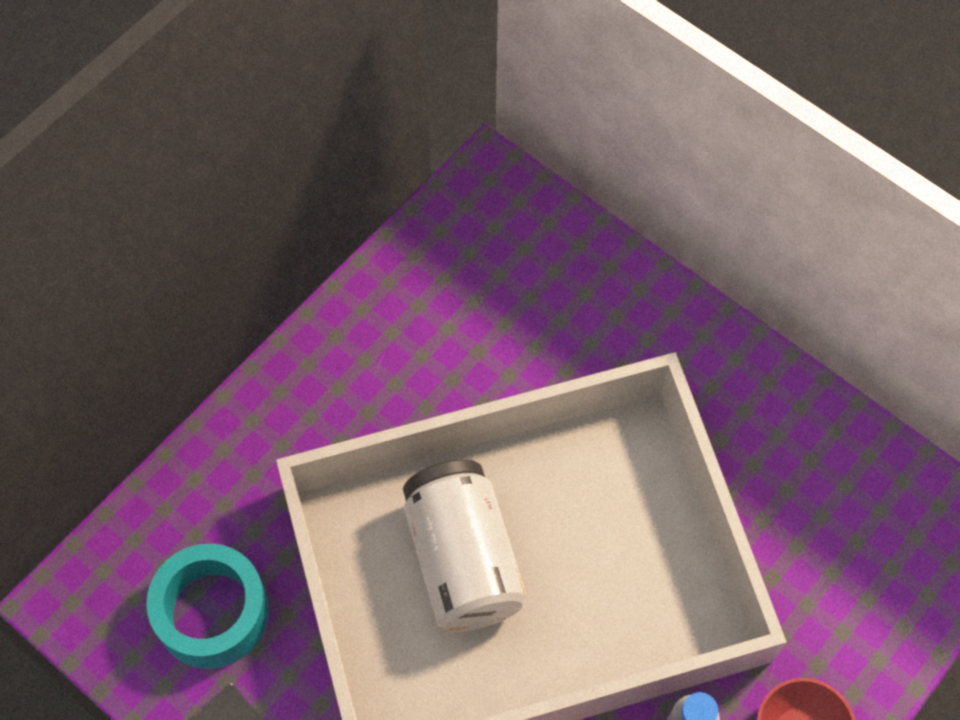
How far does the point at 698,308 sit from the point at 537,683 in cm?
43.2

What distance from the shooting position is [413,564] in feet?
4.884

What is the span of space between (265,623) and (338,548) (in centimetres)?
10.1

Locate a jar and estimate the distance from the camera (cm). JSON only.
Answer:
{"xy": [462, 546], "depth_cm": 140.6}

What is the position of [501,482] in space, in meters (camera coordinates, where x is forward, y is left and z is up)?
(1.524, -0.021, -0.121)

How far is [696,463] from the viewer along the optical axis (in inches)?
58.79

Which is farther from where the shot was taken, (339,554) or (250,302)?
(250,302)

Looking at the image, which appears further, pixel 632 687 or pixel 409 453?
pixel 409 453

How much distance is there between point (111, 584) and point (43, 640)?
0.081 metres

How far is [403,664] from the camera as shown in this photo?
1447 mm

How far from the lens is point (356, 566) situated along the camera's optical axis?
4.881ft

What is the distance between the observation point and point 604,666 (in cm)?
144.7

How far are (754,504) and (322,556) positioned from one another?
0.427 m

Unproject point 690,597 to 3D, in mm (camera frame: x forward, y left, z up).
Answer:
(1475, -202, -228)

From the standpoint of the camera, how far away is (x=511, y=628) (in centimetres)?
146.2

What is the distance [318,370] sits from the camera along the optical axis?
5.181 feet

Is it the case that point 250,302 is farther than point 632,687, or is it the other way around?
point 250,302

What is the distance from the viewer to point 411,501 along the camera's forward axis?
144.5 centimetres
